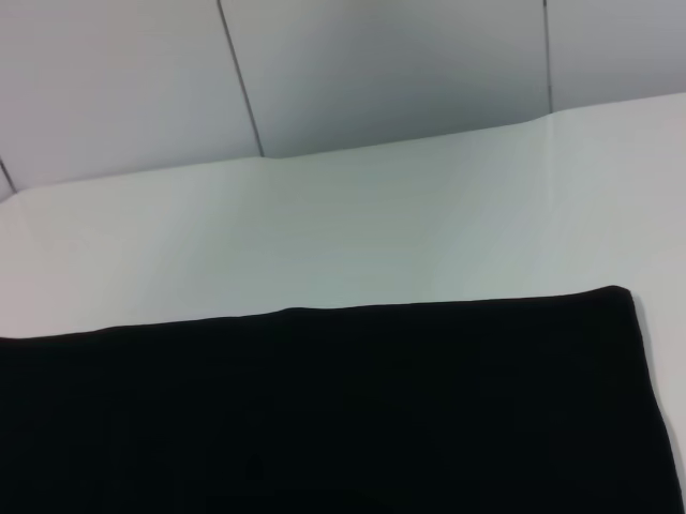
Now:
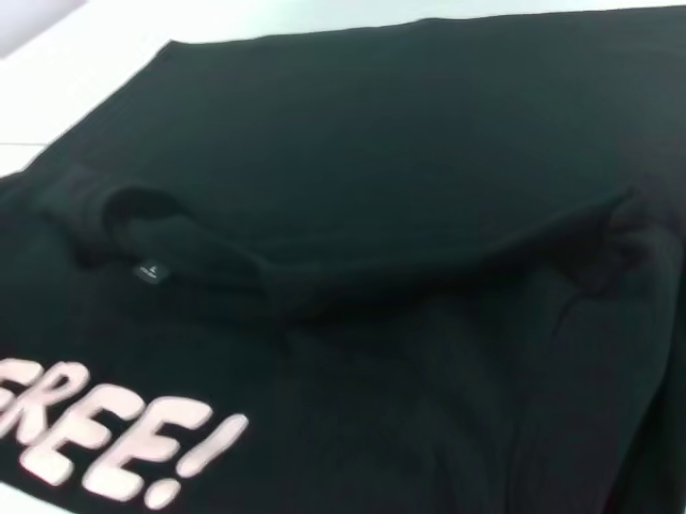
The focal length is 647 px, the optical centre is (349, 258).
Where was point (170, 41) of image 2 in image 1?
out of view
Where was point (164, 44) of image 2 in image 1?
out of view
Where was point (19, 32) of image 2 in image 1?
out of view
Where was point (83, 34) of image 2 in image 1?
out of view
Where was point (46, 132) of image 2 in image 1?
out of view
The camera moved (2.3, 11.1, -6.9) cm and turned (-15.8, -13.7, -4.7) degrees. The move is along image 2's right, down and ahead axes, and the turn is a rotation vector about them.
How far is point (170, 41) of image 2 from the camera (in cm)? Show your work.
Same point in image 1: out of view, so can't triangulate
Depth by eye: about 71.2 cm
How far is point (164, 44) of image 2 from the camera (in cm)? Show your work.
Same point in image 1: out of view, so can't triangulate
Depth by eye: about 71.1 cm
